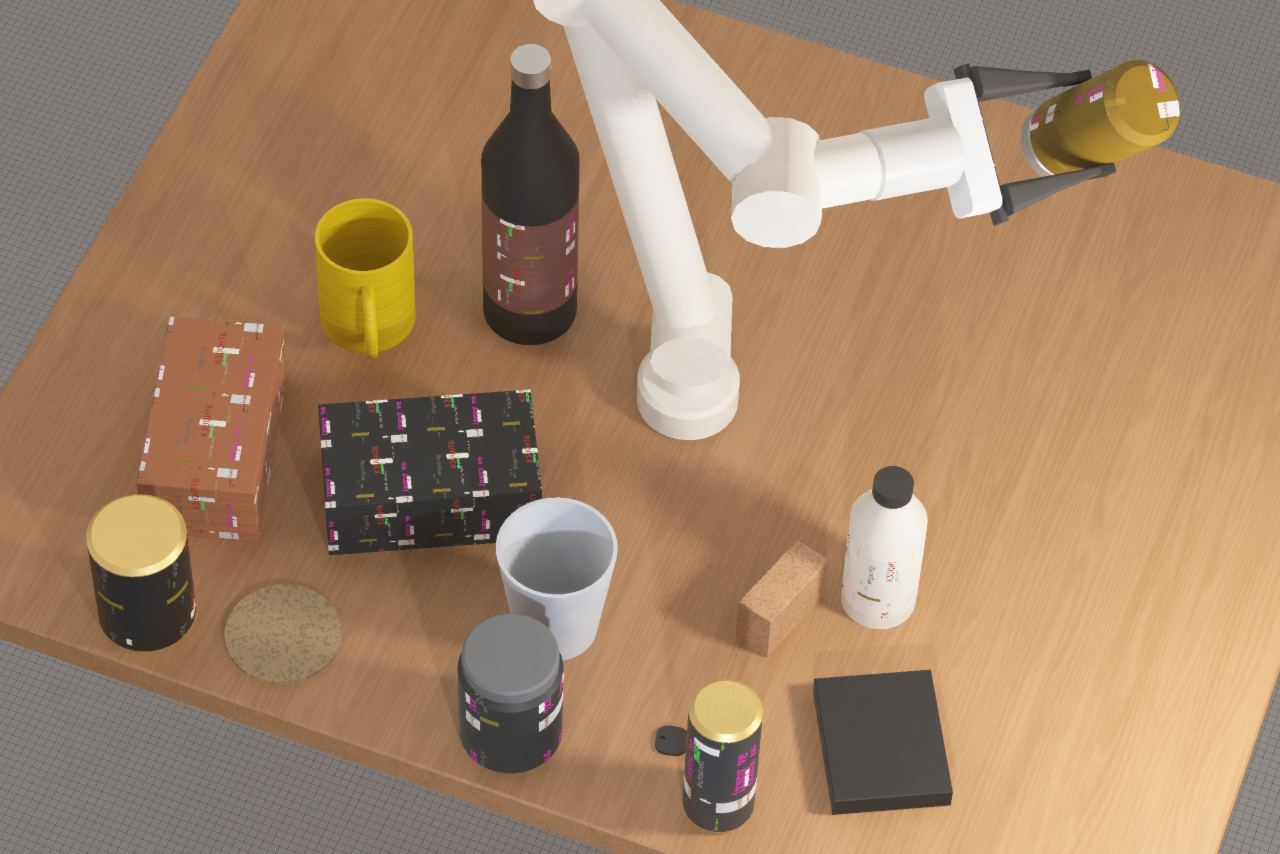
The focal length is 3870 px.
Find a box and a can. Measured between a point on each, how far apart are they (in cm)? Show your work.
Box: at (782, 598), depth ~ 290.9 cm
Can: at (722, 755), depth ~ 275.2 cm
Offset in the image plane ~ 11.5 cm
Depth offset = 290.9 - 275.2 = 15.7 cm
Total distance = sqrt(offset in the image plane**2 + depth offset**2) = sqrt(11.5**2 + 15.7**2) = 19.5 cm
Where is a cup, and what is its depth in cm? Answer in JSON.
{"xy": [558, 568], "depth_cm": 294.2}
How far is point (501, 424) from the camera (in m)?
2.979
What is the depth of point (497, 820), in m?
3.708
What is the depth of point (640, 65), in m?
2.659
